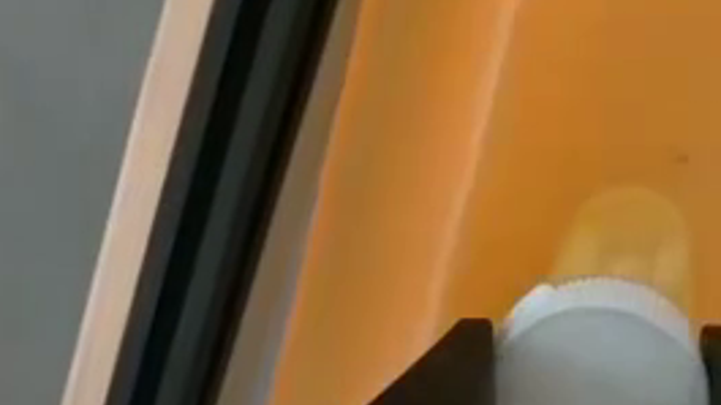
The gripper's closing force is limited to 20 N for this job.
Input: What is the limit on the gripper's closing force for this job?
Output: The closing force is limited to 20 N.
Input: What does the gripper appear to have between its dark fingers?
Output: It appears to have a white, rounded object between its fingers.
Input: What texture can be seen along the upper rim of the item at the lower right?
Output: The rim has a row of fine ridges.
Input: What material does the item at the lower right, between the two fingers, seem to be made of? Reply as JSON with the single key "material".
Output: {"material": "plastic"}
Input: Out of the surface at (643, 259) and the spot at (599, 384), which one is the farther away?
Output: The surface at (643, 259) is deeper.
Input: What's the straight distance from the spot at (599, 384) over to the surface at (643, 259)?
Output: It's about 9.7 cm.
